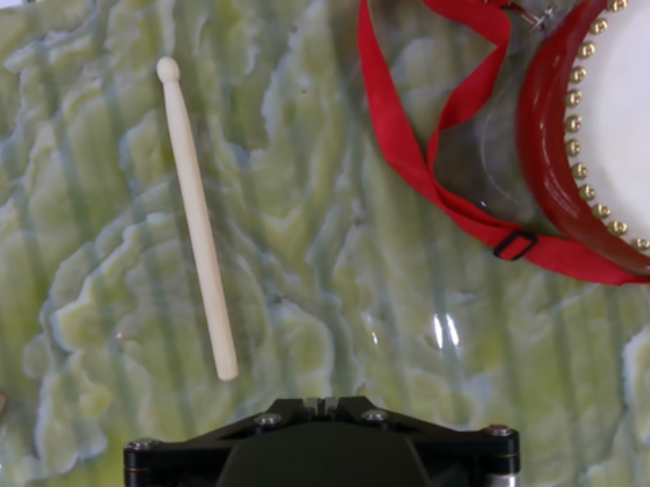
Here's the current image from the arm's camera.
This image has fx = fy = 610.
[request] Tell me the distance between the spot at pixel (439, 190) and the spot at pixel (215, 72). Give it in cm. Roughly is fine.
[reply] I'd say 17 cm.
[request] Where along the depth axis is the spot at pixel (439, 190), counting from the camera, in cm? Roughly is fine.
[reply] 41 cm, roughly.
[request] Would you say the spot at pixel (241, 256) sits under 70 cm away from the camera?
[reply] Yes.
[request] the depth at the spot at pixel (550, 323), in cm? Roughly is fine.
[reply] Roughly 44 cm from the viewpoint.
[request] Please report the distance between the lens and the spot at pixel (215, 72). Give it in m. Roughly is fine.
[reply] Around 0.43 m.
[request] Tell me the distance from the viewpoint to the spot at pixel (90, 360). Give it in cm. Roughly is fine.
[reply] Roughly 45 cm.
